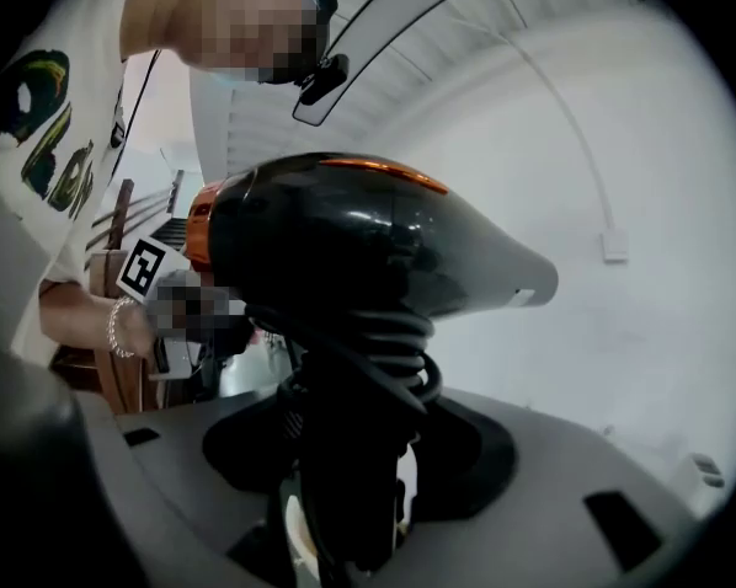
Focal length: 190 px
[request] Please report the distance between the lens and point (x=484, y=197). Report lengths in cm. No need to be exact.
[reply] Approximately 62 centimeters.
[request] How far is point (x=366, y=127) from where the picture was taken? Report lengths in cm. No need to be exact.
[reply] Approximately 123 centimeters.
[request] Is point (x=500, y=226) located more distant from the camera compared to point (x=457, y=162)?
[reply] No.
